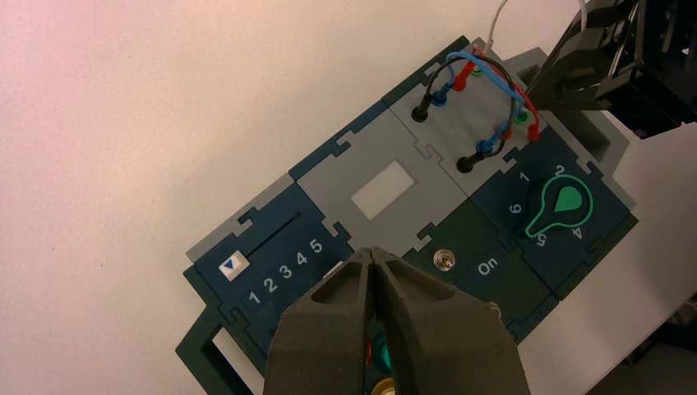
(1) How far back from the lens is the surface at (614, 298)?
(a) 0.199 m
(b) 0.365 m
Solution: b
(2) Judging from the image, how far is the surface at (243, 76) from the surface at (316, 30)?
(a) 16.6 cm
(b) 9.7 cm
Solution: b
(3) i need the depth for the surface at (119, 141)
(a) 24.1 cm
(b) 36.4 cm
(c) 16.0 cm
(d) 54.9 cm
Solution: b
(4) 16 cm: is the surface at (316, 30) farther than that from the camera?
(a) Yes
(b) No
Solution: a
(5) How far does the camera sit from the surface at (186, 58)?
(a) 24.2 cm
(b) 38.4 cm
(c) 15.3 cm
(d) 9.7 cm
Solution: b
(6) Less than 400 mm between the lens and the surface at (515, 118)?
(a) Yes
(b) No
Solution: a
